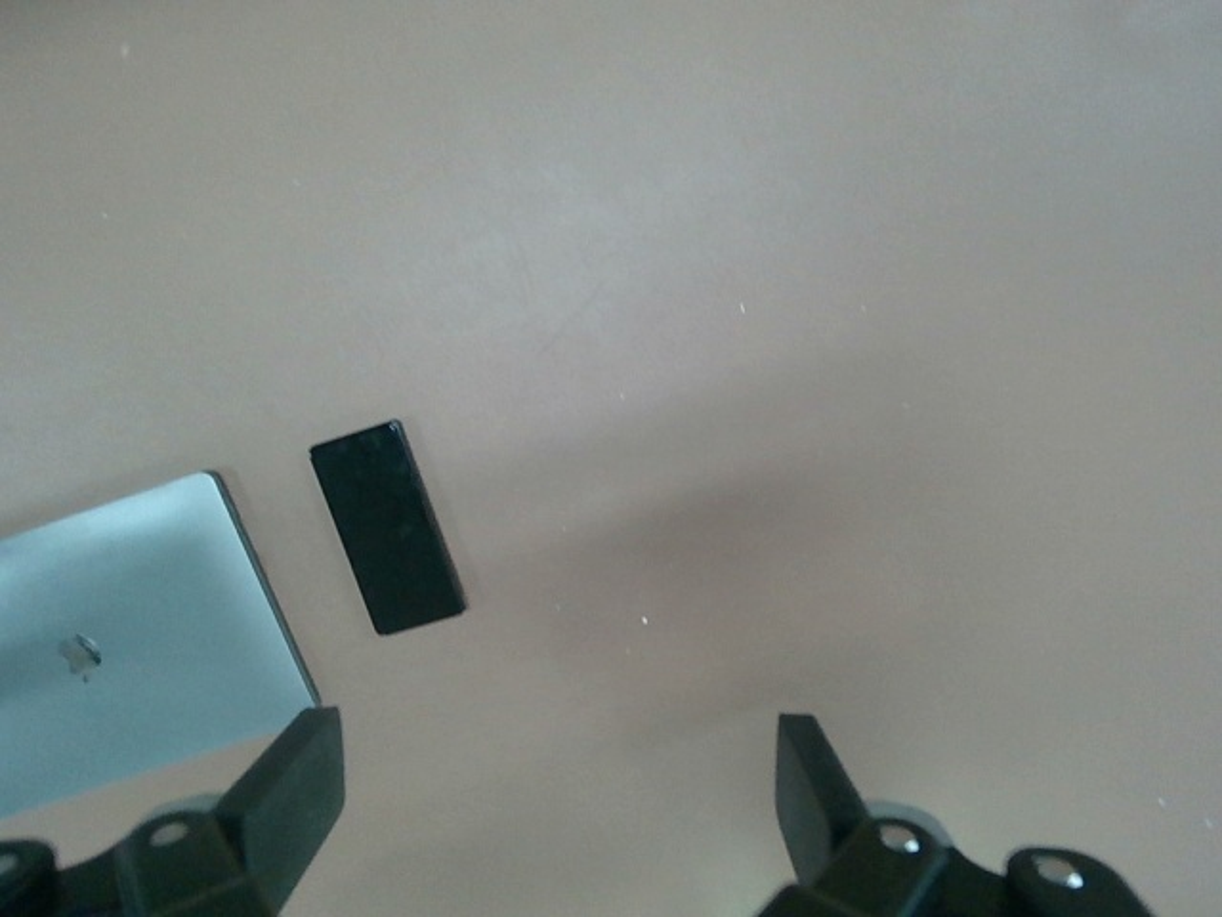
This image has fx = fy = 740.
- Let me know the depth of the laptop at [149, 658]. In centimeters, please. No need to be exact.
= 57
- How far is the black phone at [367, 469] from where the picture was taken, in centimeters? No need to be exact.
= 55
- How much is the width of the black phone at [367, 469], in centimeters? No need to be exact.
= 7
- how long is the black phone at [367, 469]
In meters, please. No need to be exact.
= 0.15
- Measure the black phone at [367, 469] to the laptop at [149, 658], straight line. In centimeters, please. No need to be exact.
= 23
